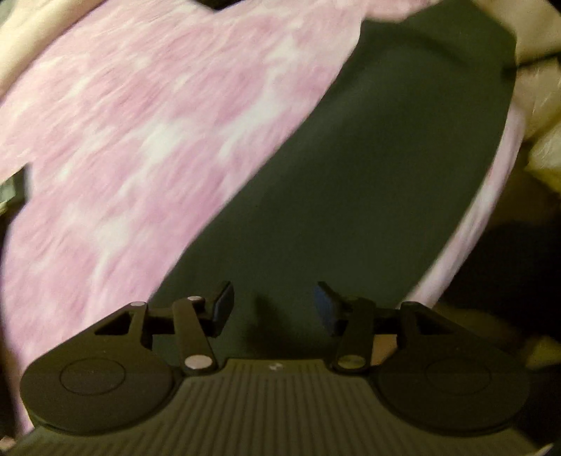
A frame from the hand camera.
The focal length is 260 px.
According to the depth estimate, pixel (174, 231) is 25 cm from the camera.
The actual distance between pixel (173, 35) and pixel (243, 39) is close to 14 cm.
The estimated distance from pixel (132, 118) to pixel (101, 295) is 23 cm.
